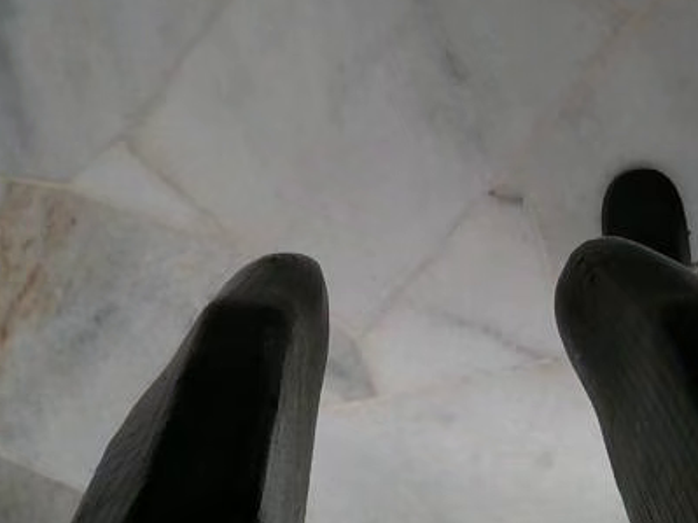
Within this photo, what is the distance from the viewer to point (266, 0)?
689 mm

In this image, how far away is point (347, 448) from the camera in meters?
0.734

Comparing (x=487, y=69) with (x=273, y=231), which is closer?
(x=487, y=69)

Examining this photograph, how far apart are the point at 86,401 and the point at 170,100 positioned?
0.354 meters

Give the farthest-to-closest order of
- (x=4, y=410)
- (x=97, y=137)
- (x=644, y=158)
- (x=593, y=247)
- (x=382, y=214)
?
(x=4, y=410), (x=97, y=137), (x=382, y=214), (x=644, y=158), (x=593, y=247)

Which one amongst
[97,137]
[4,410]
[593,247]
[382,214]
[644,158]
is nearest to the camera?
[593,247]

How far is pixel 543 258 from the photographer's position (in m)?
0.648

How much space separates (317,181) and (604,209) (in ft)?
0.902

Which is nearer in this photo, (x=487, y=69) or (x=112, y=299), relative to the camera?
(x=487, y=69)

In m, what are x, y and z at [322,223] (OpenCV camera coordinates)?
(-0.026, -0.039, 0.705)

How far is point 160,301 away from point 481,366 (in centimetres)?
34.8

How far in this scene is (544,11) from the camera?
0.620 metres

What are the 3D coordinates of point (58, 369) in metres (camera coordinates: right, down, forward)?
(-0.329, 0.122, 0.828)

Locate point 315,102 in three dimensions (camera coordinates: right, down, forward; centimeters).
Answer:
(-3.3, -15.7, 68.9)

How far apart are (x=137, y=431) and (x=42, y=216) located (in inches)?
31.86

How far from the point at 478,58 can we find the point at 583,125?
0.114 m

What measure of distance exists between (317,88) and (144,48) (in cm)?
19.7

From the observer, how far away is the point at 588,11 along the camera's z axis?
2.001 ft

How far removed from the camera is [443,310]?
0.683 metres

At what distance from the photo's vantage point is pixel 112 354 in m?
0.803

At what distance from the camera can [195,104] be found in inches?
28.66

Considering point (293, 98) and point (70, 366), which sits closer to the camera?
point (293, 98)

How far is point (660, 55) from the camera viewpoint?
1.957 ft
